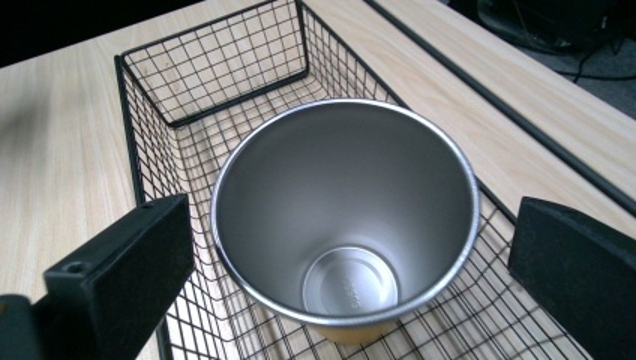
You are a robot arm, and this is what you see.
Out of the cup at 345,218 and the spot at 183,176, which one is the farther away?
the spot at 183,176

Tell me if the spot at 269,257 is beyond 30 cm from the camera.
no

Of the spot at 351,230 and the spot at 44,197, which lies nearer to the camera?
the spot at 351,230

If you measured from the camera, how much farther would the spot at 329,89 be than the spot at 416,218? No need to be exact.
16 cm

